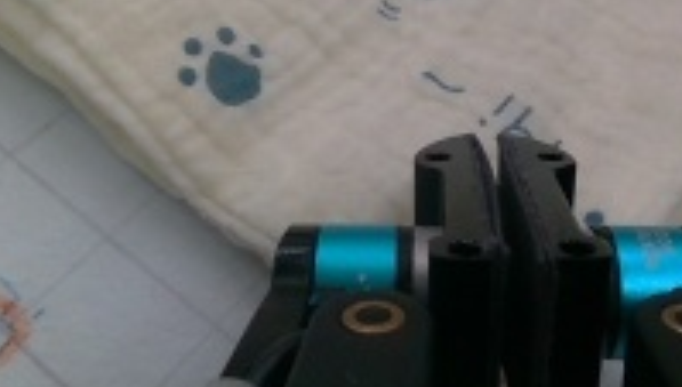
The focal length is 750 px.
In this image, the depth of the point at (495, 368) is roughly 8 cm.
The distance between the lens and the point at (241, 114) is 13 cm.
The camera is separated from the point at (608, 131) by 13 cm.
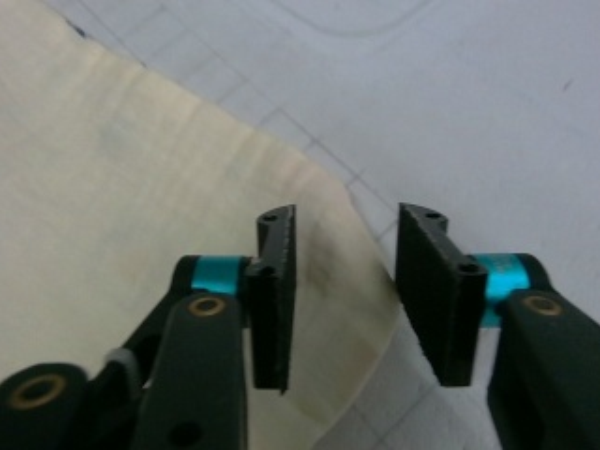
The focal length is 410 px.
In this image, the depth of the point at (561, 246) is roughly 11 cm.
The distance between the lens and the point at (576, 381) is 5 cm.
The camera is separated from the point at (57, 192) by 15 cm.
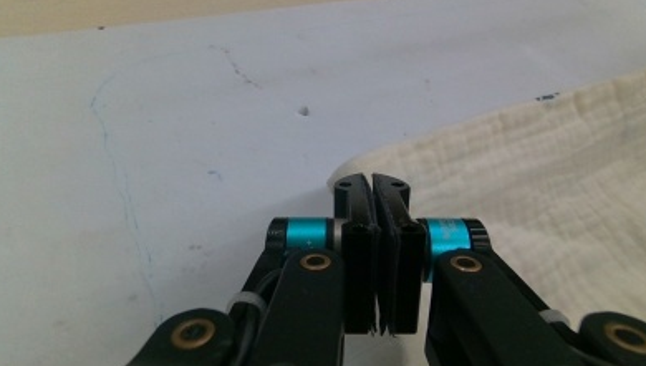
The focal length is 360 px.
In this image, the depth of the point at (67, 40) is roughly 19 cm.
The distance between the lens and the point at (459, 231) is 8 cm.
The camera is separated from the point at (461, 161) by 17 cm.
